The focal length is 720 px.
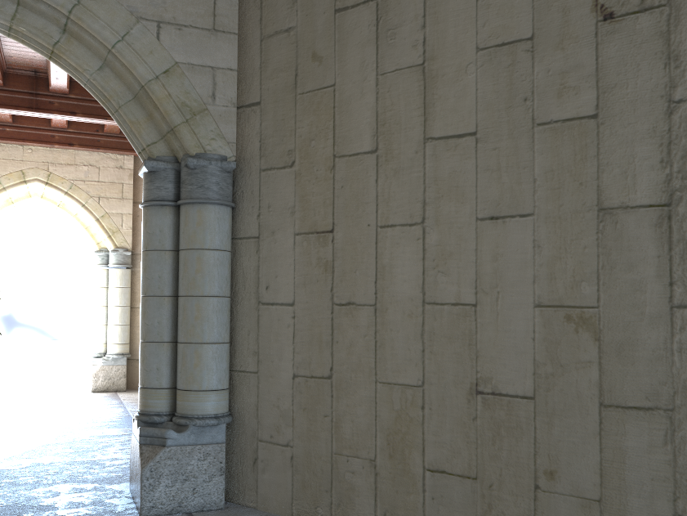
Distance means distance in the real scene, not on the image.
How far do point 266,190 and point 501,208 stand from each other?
4.35 feet

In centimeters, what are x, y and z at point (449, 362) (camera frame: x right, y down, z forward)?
(43, 42, 289)

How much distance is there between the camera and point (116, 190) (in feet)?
29.9

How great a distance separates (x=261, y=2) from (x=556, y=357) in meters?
2.36

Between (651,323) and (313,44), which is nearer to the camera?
(651,323)

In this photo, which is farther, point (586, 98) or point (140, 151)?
point (140, 151)

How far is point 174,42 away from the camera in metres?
3.66

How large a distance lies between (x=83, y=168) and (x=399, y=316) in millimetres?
6960

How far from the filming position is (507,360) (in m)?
2.73

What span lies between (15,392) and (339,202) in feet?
23.0

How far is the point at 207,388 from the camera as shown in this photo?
3.56 meters

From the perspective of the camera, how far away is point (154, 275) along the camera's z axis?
145 inches

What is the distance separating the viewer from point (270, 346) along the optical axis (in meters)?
3.57

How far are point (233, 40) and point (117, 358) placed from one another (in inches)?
240

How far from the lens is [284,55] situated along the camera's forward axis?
364 centimetres

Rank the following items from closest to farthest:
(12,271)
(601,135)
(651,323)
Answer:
1. (651,323)
2. (601,135)
3. (12,271)

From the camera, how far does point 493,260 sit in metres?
2.80

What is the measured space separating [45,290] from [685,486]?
9795 mm

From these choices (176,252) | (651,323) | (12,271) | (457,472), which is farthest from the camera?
(12,271)

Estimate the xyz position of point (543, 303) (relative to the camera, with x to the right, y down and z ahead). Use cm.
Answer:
(74, 17, 265)

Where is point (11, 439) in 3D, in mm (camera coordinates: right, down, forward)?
(-2517, 1379, 5526)

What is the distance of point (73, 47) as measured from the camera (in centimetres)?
364

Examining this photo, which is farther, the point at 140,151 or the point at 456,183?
the point at 140,151
